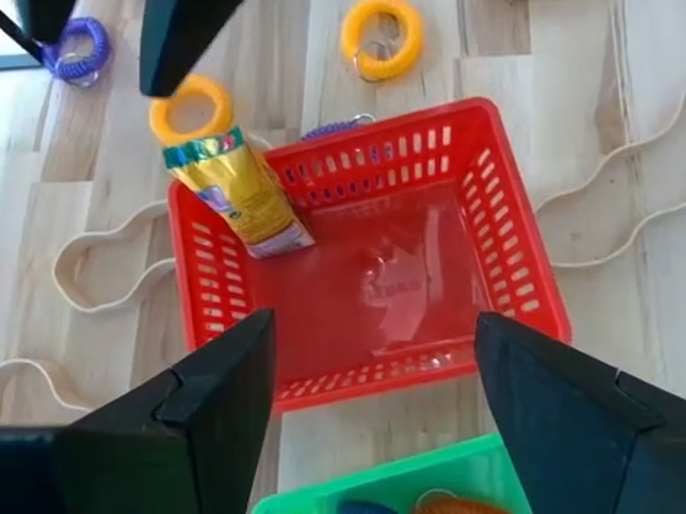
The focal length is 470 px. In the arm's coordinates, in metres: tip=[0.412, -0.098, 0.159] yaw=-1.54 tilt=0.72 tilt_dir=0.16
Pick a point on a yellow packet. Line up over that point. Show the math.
Yellow packet: pixel (214, 163)
Spot straight below the gripper: (381, 378)
Error right in the picture ≈ -0.063 m
Error up in the picture ≈ 0.083 m
Picture right, in the arm's axes = (cos(yaw), sin(yaw)) = (cos(-1.54), sin(-1.54)) = (0.031, -1.000)
Picture up, in the arm's axes = (-sin(yaw), cos(yaw)) = (1.000, 0.031)
Move = error right * picture right + error up * picture up = -0.063 * (0.031, -1.000) + 0.083 * (1.000, 0.031) = (0.081, 0.066) m
Goal = tip + move = (0.412, -0.098) + (0.081, 0.066) = (0.493, -0.032) m
Length of the move = sqrt(0.081^2 + 0.066^2) = 0.104 m
Lined up before the move (within 0.02 m)? 0.104 >= 0.02, so no
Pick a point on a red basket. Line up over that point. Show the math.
Red basket: pixel (404, 186)
Spot straight below the gripper: (381, 378)
Error right in the picture ≈ 0.016 m
Error up in the picture ≈ 0.105 m
Picture right, in the arm's axes = (cos(yaw), sin(yaw)) = (cos(-1.54), sin(-1.54)) = (0.031, -1.000)
Picture up, in the arm's axes = (-sin(yaw), cos(yaw)) = (1.000, 0.031)
Move = error right * picture right + error up * picture up = 0.016 * (0.031, -1.000) + 0.105 * (1.000, 0.031) = (0.105, -0.013) m
Goal = tip + move = (0.412, -0.098) + (0.105, -0.013) = (0.517, -0.111) m
Length of the move = sqrt(0.105^2 + (-0.013)^2) = 0.106 m
Lined up before the move (within 0.02 m)? 0.106 >= 0.02, so no
